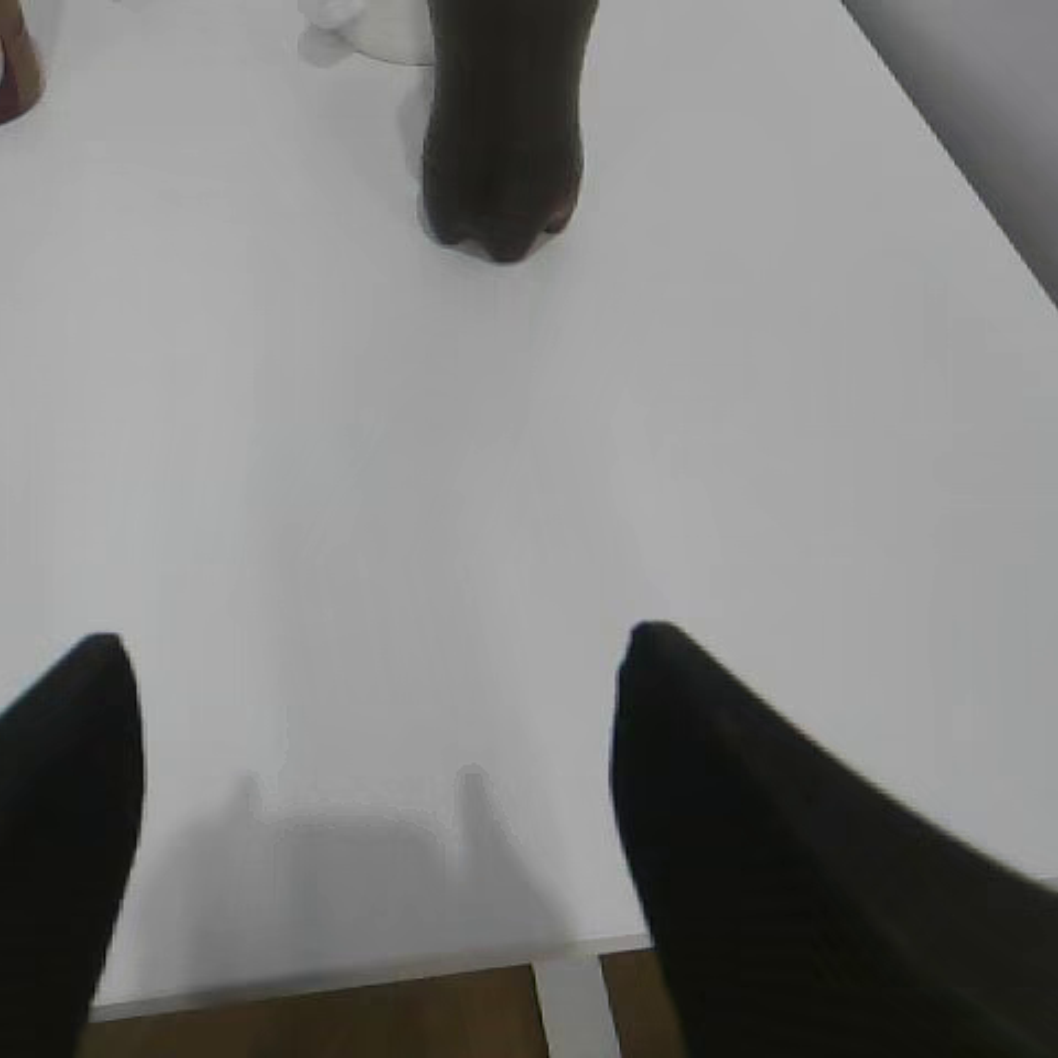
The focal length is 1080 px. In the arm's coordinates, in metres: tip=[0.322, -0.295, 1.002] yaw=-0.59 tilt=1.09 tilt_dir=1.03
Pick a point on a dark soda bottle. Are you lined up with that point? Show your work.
Dark soda bottle: at (503, 133)
Spot straight below the gripper: (436, 1045)
Offset right in the image ≈ 0.037 m
Offset up in the image ≈ 0.259 m
Image right, in the arm's axes = (cos(yaw), sin(yaw)) = (cos(-0.59), sin(-0.59)) = (0.831, -0.556)
Image up, in the arm's axes = (-sin(yaw), cos(yaw)) = (0.556, 0.831)
Move = offset right * image right + offset up * image up = 0.037 * (0.831, -0.556) + 0.259 * (0.556, 0.831) = (0.175, 0.195) m
Goal = tip + move = (0.322, -0.295) + (0.175, 0.195) = (0.497, -0.100) m
Distance to move = sqrt(0.175^2 + 0.195^2) = 0.262 m
Lined up (within 0.02 m)? 0.262 >= 0.02, so no
